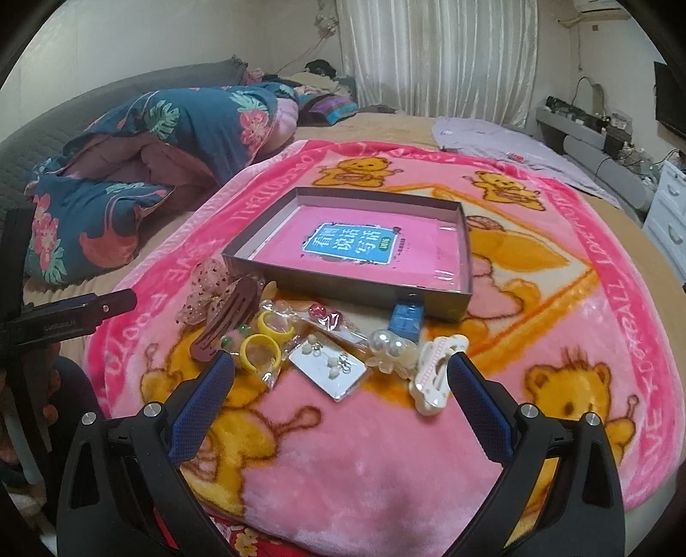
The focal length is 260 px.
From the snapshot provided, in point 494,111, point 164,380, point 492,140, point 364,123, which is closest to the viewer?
point 164,380

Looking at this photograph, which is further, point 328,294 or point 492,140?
point 492,140

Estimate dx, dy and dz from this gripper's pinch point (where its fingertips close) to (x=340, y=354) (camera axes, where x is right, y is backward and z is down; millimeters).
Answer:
(-1, -96, 28)

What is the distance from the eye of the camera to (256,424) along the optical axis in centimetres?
18.9

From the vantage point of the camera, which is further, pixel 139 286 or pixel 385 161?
pixel 385 161

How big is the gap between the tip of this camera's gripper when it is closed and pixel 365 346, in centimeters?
9.7

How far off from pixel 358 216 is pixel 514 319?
295 mm

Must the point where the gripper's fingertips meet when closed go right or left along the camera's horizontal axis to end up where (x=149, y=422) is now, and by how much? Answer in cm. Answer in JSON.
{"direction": "left", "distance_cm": 6.0}

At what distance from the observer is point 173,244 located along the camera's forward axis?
429 millimetres

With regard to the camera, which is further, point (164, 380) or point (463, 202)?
point (463, 202)

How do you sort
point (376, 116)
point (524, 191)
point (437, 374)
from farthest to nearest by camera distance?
point (376, 116) > point (524, 191) > point (437, 374)

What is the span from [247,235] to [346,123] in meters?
1.168

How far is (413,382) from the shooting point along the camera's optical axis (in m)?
0.191

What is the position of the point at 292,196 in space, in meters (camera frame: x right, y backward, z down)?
(-0.089, -0.466, -0.158)

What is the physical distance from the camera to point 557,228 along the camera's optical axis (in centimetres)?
38.9

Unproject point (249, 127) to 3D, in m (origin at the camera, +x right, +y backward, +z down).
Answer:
(-0.234, -0.564, -0.394)

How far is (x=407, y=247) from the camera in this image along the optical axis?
354 millimetres

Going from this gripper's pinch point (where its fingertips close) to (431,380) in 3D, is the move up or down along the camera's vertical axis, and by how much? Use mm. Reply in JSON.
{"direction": "down", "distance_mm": 41}

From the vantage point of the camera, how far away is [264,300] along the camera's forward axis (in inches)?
11.15

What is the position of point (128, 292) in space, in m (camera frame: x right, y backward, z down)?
(-0.174, -0.165, 0.009)

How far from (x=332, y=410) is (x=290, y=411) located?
35mm

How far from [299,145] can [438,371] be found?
0.759 m

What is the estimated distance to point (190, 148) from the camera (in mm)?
470

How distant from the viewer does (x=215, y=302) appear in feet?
0.902

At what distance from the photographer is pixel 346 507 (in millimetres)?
145

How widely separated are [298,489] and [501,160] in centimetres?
96.8

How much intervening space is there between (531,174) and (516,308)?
63.2 centimetres
